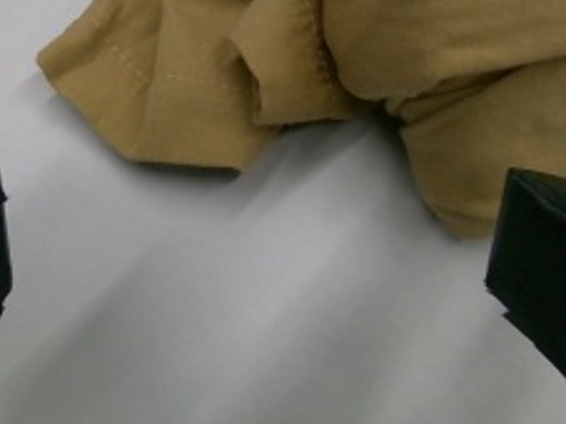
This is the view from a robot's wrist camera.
I'm checking: the spot at pixel (218, 123) further than 3 inches from the camera? Answer: yes
How far is the spot at pixel (218, 123) from the spot at pixel (519, 390)? A rough figure will do. Say it as you would aloud. Answer: four inches
the depth at the spot at pixel (415, 118)? A rough figure will do. Say it as you would aloud. Answer: five inches
how far away is the spot at pixel (245, 8) from the camera in this shot
A rough figure will do. Say it as you would aloud. Answer: five inches
please estimate depth for the spot at pixel (283, 263)
A rough figure will do. Say it as you would aloud. Answer: five inches
depth from camera for the spot at pixel (243, 66)
A rough figure will do. Say it as you would aloud. Answer: five inches
Say whether the spot at pixel (385, 305) is located less than 12 inches from the camera that shot this. Answer: yes
